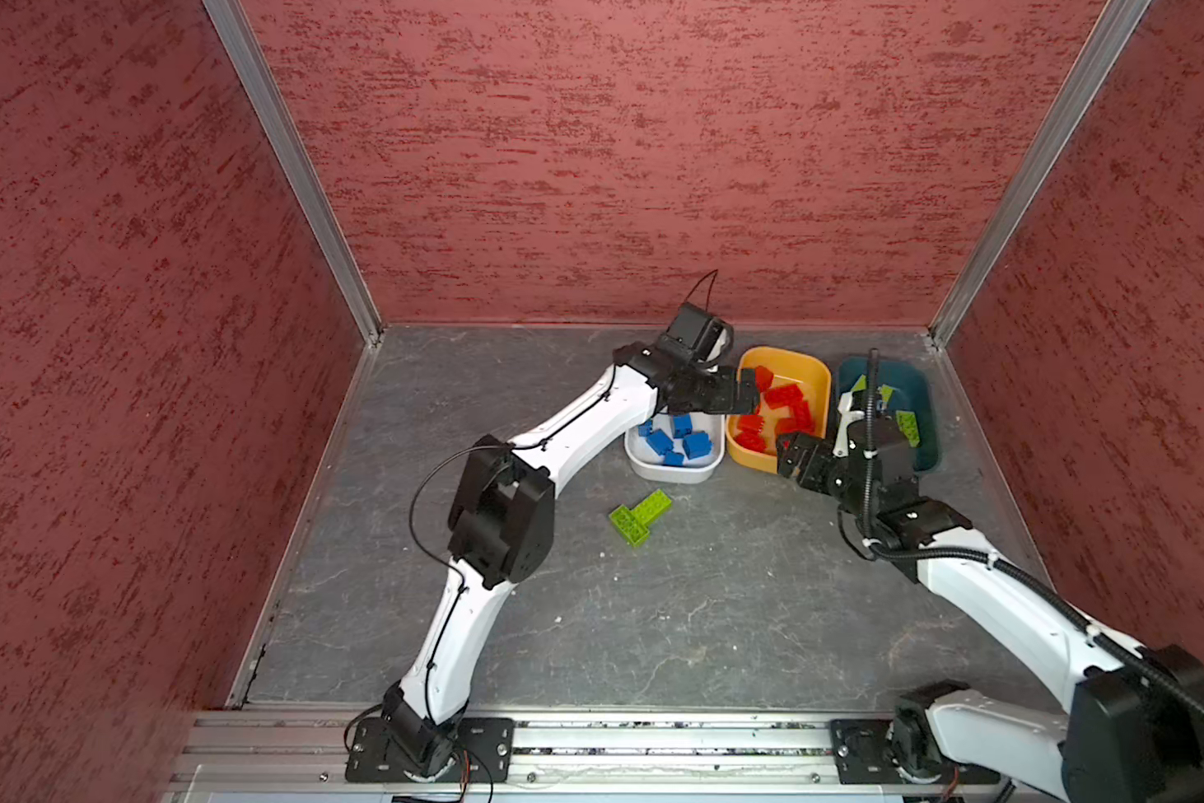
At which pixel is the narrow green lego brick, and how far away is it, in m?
(628, 525), 0.946 m
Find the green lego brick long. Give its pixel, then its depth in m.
(651, 508), 0.963 m
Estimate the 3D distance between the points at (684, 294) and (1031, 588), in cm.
81.6
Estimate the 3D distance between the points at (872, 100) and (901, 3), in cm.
12.9
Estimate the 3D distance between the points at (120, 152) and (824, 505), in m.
1.050
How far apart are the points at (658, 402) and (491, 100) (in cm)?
54.7
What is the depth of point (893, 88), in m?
0.891
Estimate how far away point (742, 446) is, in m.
0.981
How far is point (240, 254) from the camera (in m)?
0.859
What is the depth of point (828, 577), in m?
0.909
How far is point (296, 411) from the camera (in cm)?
100.2
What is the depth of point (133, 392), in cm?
67.2
